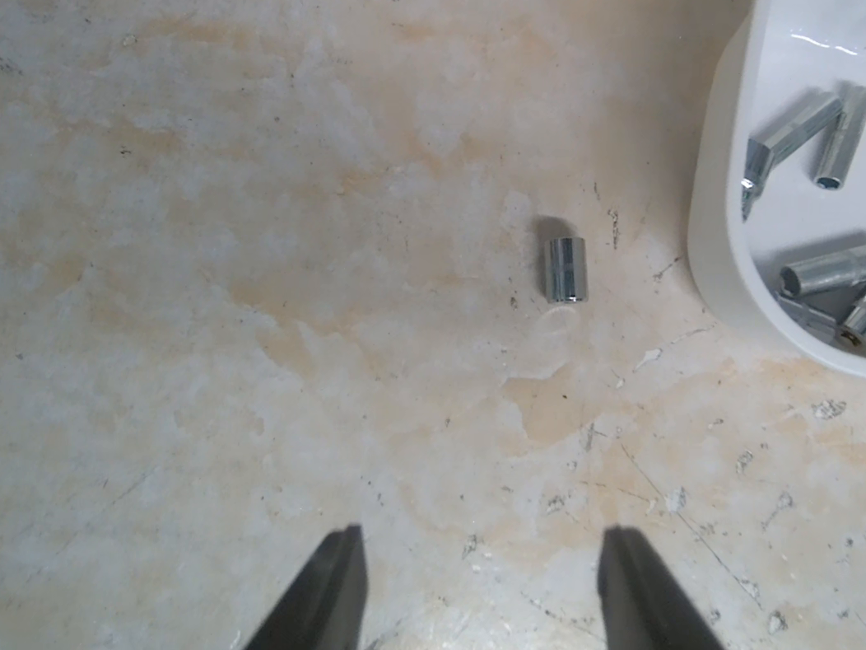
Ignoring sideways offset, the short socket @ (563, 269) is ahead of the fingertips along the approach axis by 13.8 cm.
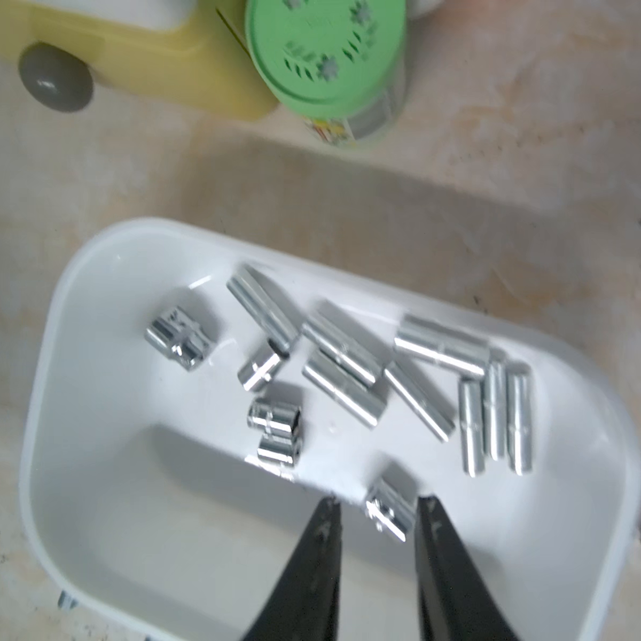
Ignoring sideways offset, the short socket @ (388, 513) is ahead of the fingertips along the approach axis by 7.1 cm.
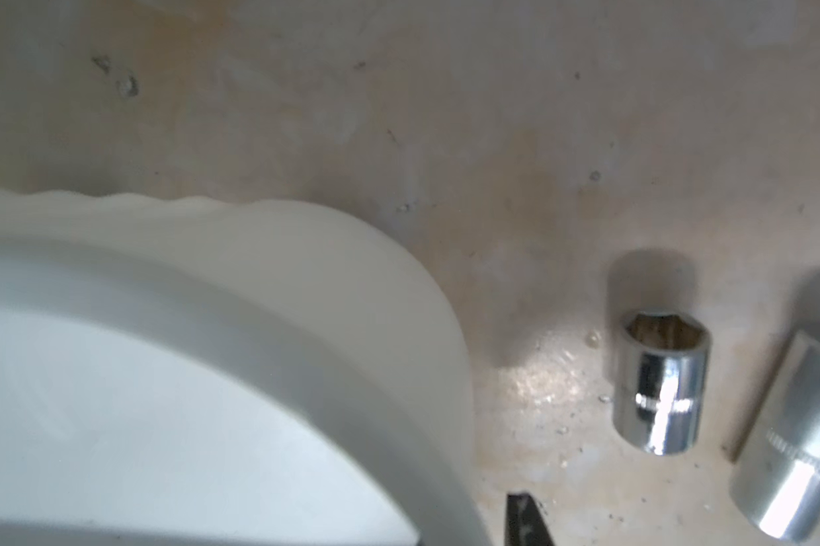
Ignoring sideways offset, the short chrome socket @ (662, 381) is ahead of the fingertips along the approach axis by 1.2 cm.
